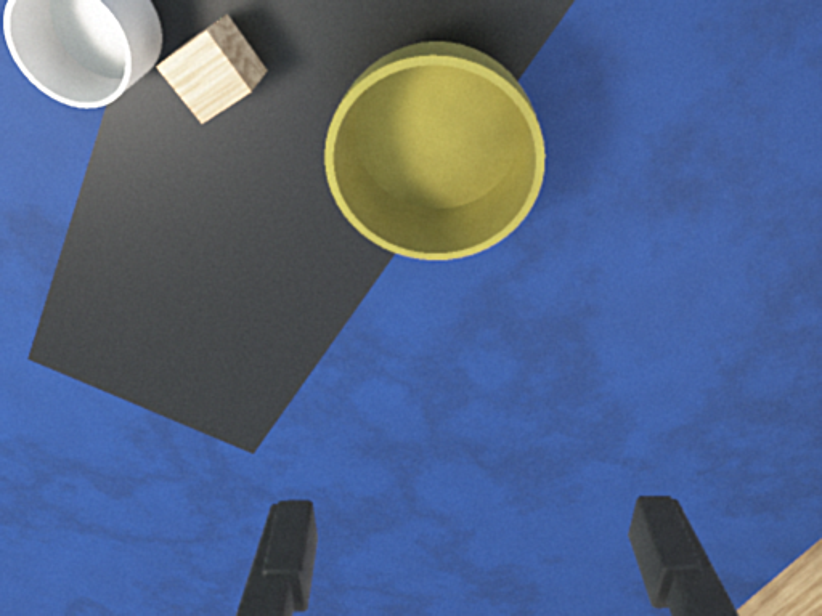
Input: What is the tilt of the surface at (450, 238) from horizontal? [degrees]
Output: 87 deg
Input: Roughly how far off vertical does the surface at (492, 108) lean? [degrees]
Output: 90 deg
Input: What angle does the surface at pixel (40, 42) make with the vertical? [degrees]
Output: 0 deg
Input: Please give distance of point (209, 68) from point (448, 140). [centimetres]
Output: 13.7 cm
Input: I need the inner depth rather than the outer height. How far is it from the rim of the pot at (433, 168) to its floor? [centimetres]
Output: 4.4 cm
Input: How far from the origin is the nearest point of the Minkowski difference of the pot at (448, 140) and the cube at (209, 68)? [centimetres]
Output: 4.6 cm
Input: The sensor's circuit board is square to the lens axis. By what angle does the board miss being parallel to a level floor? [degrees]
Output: 37 deg
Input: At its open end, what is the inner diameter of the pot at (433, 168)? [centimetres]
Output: 10.8 cm
